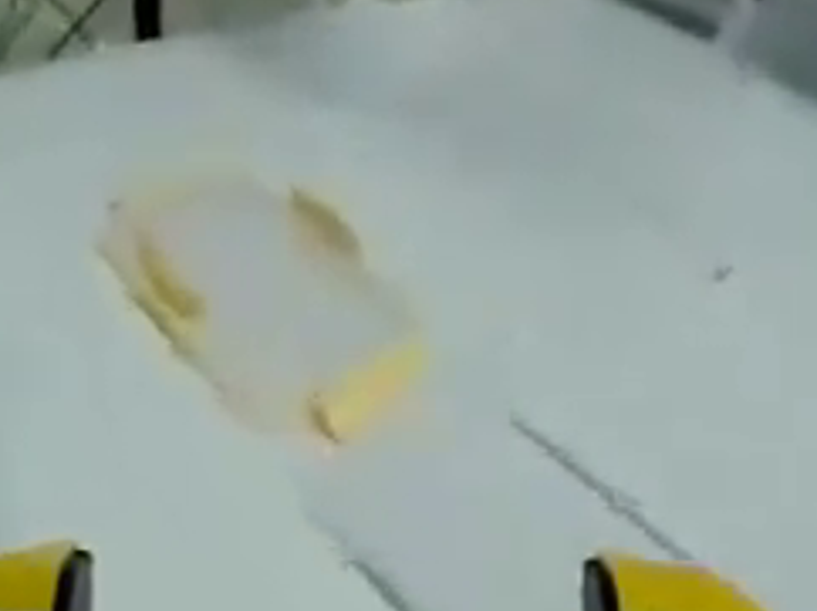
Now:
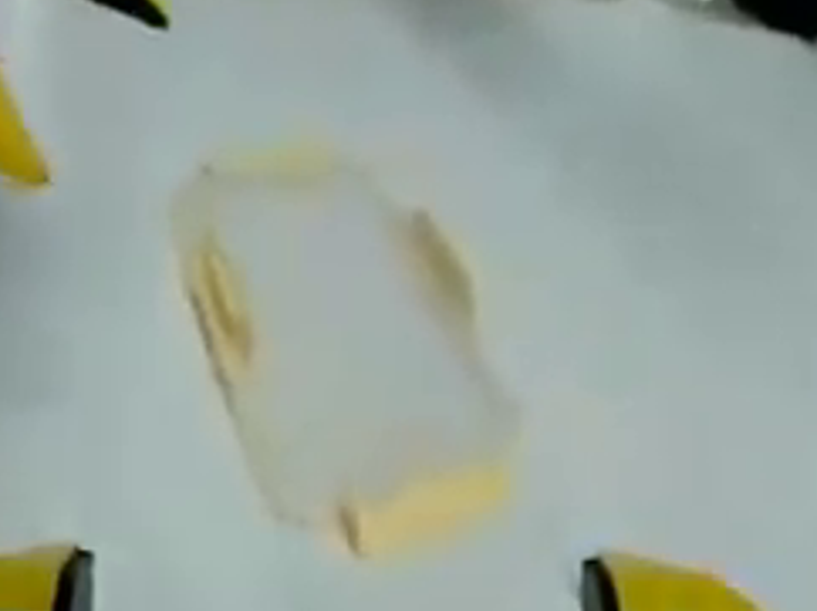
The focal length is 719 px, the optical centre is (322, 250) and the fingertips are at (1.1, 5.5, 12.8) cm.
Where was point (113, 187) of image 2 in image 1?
[38, 235]
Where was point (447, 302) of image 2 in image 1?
[337, 249]
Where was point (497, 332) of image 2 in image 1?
[386, 261]
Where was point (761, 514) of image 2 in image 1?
[648, 352]
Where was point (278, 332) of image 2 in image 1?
[213, 303]
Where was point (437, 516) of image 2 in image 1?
[383, 401]
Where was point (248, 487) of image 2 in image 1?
[229, 416]
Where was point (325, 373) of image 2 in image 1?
[260, 322]
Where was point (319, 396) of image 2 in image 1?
[261, 339]
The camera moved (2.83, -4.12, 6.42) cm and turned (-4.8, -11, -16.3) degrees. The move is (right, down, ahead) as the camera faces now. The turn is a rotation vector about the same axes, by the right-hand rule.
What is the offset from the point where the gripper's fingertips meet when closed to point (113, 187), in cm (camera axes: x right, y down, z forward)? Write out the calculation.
Same point in image 1: (38, 235)
Lens distortion: too large to triangulate
Depth ≈ 32.7 cm
Right of the camera ≈ -9.9 cm
Down from the camera ≈ -3.0 cm
From the fingertips = (right, down, depth) − fingertips = (-9.9, -3.0, 32.7) − (1.1, 5.5, 12.8) = (-11.0, -8.5, 19.9) cm
Is that point where the fingertips would close? no
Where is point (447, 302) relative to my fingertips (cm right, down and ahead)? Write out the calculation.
Same point in image 1: (337, 249)
Lens distortion: small
With the camera's turn undone = (337, 249) rotated by (4.8, 11, 16.3) degrees = (484, 213)
Disparity in y = 213 − 302 = -89 px
Pixels from centre = 213 − 250 = -37 px
Depth = (focal length × move down − pixels from centre × move ahead) / disparity = (719 × (-4.12) − (-37) × 6.42) / (-89) = (-2962.28 − (-237.54)) / (-89) = -2724.74 / (-89) = 30.6 cm
Right of the camera = (x − centre x) × depth / focal length = (447 − 322) × 30.6 / 719 = 5.3 cm
Down from the camera = (y − centre y) × depth / focal length = (302 − 250) × 30.6 / 719 = 2.2 cm
From the fingertips = (right, down, depth) − fingertips = (5.3, 2.2, 30.6) − (1.1, 5.5, 12.8) = (4.2, -3.3, 17.8) cm
Is that point where the fingertips would close? no
